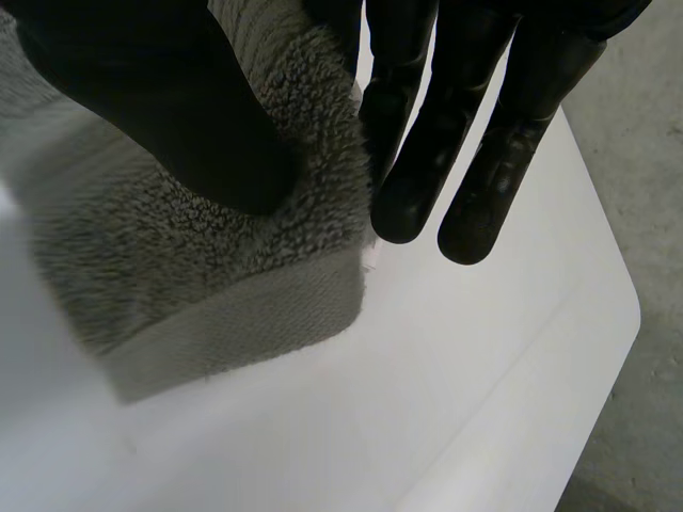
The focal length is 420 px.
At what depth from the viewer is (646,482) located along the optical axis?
0.708 meters

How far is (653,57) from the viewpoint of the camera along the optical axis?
0.513 m

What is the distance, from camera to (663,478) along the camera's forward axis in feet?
2.252

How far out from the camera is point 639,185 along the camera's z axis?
0.567 meters

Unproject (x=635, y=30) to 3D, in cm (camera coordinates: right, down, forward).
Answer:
(36.9, -27.5, 51.6)

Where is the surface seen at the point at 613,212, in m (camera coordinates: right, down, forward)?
(0.397, -0.057, 0.601)

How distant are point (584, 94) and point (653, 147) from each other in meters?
0.113

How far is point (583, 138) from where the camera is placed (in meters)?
0.595

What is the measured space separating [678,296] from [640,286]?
0.044 metres

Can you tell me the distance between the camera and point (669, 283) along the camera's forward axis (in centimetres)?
58.3

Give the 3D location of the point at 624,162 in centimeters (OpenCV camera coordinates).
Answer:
(39.3, -12.3, 57.0)

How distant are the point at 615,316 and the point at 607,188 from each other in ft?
0.602

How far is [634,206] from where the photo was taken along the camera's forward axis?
22.86 inches

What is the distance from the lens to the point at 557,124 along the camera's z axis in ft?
1.880

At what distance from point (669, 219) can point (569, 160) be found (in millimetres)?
152

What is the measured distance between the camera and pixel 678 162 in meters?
0.531
